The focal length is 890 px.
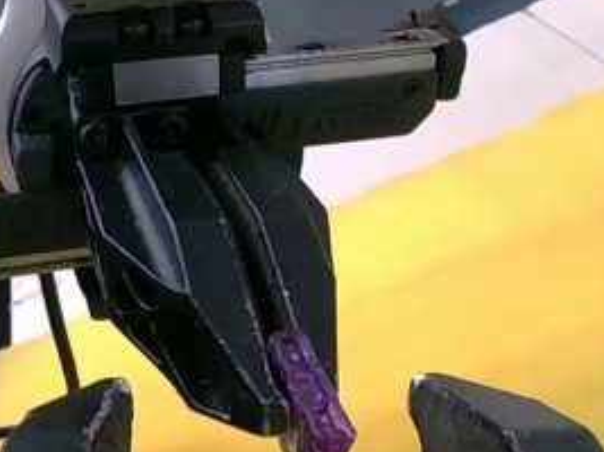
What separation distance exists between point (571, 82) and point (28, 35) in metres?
0.411

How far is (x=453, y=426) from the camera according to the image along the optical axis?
91 millimetres

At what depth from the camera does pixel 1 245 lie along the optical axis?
159mm

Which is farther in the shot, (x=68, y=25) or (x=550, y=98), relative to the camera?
(x=550, y=98)

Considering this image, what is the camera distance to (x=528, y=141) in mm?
481

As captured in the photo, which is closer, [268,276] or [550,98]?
[268,276]

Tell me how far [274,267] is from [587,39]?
1.596ft

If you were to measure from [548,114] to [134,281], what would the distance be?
409mm

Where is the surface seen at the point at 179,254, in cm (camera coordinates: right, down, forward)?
(-1.6, 0.4, 11.4)

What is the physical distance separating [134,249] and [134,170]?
2.1 centimetres

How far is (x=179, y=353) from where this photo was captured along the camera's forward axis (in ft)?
0.374

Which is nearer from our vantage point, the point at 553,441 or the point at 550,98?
the point at 553,441

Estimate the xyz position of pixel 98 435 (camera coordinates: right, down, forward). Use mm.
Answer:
(-18, 19, 76)

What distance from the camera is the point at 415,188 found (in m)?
0.476

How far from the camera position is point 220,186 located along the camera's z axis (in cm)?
14.1

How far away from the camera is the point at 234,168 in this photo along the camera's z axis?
5.65 inches

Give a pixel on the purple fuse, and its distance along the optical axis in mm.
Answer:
(313, 430), 97 mm

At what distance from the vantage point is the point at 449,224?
1.444ft
